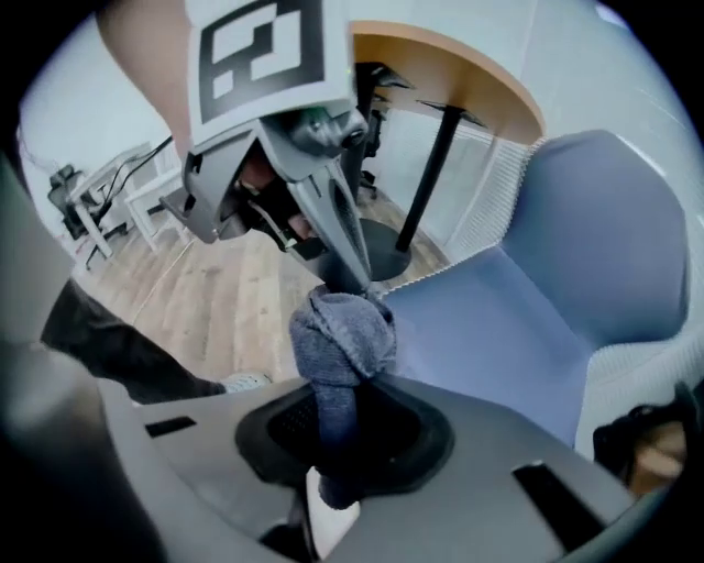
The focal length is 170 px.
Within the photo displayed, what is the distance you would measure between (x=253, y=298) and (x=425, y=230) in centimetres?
112.0

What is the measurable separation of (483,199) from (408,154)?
0.722 meters

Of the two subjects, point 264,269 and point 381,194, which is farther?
point 381,194

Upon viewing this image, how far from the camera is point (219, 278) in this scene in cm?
69.2

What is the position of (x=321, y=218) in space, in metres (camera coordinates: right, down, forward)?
(-0.015, -0.034, 0.077)

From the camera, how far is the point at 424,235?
1058mm

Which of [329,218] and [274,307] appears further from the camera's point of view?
[274,307]

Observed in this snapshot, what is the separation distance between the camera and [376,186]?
1519 millimetres

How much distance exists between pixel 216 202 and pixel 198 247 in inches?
45.61

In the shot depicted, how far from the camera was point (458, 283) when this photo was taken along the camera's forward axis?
8.68 inches

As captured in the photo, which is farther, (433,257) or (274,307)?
(433,257)

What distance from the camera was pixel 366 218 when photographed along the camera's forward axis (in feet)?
3.699

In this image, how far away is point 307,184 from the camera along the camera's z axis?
0.228ft

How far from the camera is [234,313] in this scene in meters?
0.604

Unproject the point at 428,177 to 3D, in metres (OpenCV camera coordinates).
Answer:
(0.323, -0.463, 0.592)

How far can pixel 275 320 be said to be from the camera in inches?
24.08

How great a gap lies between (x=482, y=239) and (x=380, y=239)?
0.567m
